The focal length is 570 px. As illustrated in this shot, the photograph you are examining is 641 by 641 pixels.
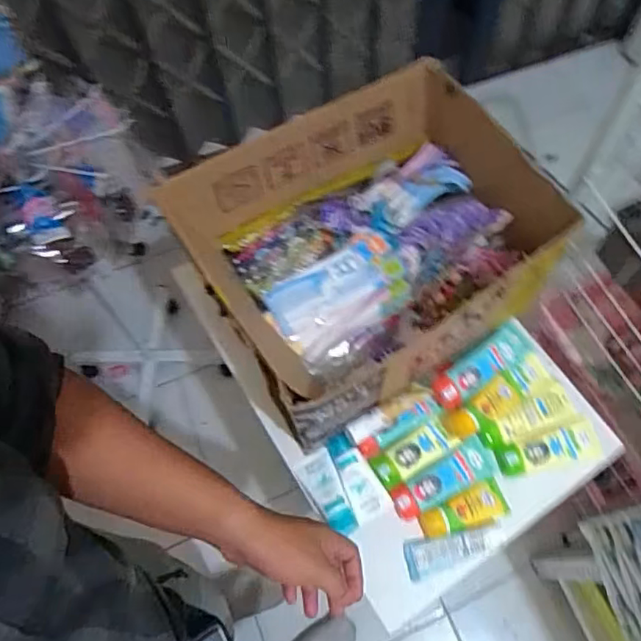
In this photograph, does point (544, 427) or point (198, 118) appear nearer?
point (544, 427)

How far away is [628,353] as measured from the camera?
0.91 m

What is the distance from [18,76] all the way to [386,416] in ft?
2.26

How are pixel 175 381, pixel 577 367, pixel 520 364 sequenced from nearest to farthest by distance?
1. pixel 520 364
2. pixel 577 367
3. pixel 175 381

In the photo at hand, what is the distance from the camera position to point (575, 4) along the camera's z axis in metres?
1.79

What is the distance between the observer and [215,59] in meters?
1.43

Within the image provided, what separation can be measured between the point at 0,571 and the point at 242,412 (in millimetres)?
1260

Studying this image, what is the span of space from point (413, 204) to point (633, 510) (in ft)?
1.76

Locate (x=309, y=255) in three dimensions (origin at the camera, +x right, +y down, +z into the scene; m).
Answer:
(-0.011, -0.091, 0.791)

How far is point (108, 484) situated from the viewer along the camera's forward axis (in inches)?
20.03

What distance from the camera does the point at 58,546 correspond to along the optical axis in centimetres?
36.3

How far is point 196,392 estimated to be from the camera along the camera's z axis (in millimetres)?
1551

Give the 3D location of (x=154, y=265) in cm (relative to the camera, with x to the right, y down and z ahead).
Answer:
(-44.0, -15.3, 160.5)

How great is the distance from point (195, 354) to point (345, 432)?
84.7cm

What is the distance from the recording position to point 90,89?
3.218ft

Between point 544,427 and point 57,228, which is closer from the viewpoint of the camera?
point 544,427

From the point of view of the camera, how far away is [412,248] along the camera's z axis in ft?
2.60

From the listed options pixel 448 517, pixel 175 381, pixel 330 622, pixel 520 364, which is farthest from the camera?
pixel 175 381

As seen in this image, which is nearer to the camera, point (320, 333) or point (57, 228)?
point (320, 333)

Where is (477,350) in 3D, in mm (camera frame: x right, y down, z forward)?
(223, 41, 784)

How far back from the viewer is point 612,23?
179.6cm

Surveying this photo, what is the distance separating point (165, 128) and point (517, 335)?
1161 millimetres

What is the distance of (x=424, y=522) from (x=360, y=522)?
0.08 meters
